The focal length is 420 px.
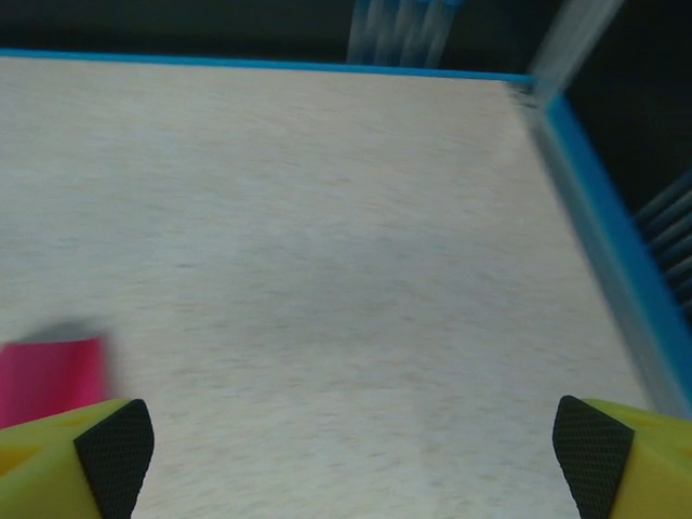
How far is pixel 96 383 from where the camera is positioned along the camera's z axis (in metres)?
0.304

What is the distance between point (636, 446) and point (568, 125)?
1.966 ft

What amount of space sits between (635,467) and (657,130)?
1.705 feet

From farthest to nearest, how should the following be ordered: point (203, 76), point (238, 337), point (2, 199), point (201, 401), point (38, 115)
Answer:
point (203, 76) > point (38, 115) > point (2, 199) > point (238, 337) > point (201, 401)

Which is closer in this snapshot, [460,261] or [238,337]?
[238,337]

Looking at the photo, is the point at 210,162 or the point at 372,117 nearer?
the point at 210,162

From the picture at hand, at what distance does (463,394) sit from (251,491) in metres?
0.179

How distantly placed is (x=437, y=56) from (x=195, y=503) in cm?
57.7

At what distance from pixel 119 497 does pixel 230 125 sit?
17.46 inches

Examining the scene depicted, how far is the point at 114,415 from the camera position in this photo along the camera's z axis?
8.0 cm

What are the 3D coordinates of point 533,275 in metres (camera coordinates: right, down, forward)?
(0.185, 0.011, 0.420)

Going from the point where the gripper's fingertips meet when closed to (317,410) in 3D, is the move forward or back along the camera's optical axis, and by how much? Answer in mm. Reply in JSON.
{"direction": "forward", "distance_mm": 233}

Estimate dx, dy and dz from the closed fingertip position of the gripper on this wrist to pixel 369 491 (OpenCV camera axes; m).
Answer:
(0.014, 0.129, 0.209)

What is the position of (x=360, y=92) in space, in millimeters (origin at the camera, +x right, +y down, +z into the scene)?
(16, -215, 530)

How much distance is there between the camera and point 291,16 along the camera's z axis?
0.508 m

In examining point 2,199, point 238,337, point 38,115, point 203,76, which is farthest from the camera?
point 203,76

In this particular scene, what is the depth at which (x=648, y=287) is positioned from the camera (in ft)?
1.446

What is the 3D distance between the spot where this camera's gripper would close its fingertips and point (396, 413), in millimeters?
257

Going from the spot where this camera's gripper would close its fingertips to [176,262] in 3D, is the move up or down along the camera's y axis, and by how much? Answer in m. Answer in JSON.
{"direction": "up", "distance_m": 0.036}

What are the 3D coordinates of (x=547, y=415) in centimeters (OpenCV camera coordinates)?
(16.6, 12.6, 34.8)

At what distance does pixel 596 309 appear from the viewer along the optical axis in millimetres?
410

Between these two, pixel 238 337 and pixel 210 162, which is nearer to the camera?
pixel 238 337

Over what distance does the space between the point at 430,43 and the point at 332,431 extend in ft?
1.630

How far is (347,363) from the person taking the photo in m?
0.348

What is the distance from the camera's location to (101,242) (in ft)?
1.225

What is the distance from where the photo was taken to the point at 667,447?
67 mm

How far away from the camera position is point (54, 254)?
362mm
